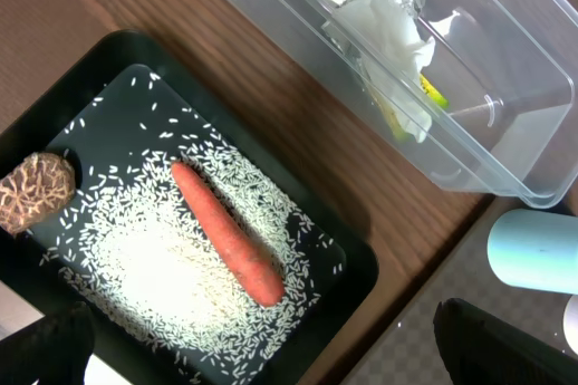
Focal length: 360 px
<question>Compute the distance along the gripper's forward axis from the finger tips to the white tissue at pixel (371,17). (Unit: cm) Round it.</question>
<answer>roughly 25 centimetres</answer>
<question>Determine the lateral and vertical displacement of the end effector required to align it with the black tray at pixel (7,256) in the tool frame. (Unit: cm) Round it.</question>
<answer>19 centimetres to the left, 9 centimetres down</answer>
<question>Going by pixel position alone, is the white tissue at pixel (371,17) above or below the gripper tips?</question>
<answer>above</answer>
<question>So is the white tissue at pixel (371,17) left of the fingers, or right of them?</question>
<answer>right</answer>
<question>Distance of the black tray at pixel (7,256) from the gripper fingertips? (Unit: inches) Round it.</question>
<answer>roughly 10 inches</answer>
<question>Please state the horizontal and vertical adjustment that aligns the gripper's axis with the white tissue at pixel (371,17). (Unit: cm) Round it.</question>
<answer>8 centimetres to the right, 7 centimetres up</answer>
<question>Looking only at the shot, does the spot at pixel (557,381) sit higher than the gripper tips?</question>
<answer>no</answer>
